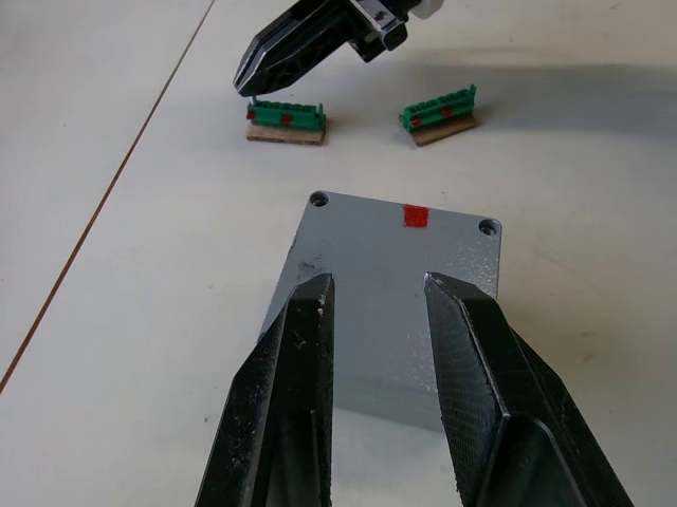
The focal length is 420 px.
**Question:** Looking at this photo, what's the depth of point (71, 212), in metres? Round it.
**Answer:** I'd estimate 0.24 metres.

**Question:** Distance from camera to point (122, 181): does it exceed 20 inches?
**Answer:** No

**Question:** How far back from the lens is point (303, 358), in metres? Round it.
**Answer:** 0.07 metres or so.

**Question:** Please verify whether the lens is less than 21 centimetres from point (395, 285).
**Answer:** Yes

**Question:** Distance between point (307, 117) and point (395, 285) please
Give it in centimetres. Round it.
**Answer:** roughly 15 centimetres

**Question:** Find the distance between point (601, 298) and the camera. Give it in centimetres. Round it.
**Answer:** Maybe 20 centimetres.

